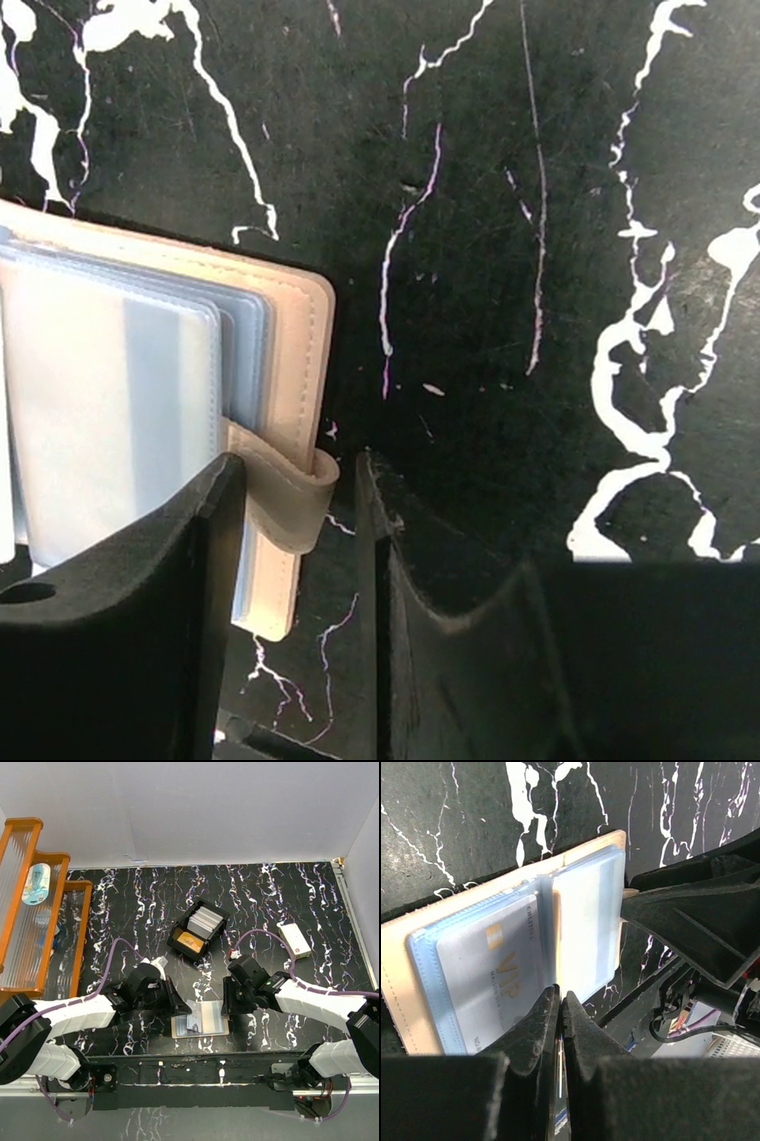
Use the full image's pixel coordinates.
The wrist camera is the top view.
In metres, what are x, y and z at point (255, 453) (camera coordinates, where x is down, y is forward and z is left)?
(0.016, 0.146, 0.027)

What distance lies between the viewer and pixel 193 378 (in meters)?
0.14

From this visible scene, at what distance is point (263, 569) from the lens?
0.558ft

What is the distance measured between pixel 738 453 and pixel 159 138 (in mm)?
124

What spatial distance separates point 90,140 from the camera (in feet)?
0.44

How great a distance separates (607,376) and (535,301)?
0.02 metres

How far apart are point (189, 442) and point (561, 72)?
10.0 cm

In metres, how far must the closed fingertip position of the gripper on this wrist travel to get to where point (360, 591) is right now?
0.04

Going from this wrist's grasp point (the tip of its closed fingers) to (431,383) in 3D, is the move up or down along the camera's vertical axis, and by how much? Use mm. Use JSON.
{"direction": "up", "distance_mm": 18}

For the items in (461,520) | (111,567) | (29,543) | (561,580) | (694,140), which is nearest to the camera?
(561,580)

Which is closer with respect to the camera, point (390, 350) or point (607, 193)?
point (607, 193)

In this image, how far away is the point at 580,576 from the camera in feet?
0.11

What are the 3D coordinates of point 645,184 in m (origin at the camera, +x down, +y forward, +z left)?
(-0.031, 0.113, -0.042)

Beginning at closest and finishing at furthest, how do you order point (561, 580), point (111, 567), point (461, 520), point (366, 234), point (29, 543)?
point (561, 580) < point (111, 567) < point (366, 234) < point (461, 520) < point (29, 543)

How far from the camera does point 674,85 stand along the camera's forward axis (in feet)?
0.35

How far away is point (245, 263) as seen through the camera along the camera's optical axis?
0.441 feet

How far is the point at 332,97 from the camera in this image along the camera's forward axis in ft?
0.39

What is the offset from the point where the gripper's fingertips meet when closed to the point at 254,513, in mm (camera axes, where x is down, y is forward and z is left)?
(11, 6, 10)

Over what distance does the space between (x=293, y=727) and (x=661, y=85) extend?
19.4 centimetres

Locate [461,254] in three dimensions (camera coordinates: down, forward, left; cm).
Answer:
(-2.3, 12.6, -1.4)

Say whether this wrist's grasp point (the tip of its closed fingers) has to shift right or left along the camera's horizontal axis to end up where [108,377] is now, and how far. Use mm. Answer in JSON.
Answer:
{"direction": "left", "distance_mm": 41}

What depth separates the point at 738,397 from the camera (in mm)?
124

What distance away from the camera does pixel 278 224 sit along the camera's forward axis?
13.2 cm

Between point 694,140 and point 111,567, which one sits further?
point 694,140

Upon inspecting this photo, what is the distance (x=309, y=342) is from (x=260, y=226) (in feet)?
0.08

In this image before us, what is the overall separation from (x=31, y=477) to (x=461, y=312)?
11.7cm

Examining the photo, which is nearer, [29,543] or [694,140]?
[694,140]
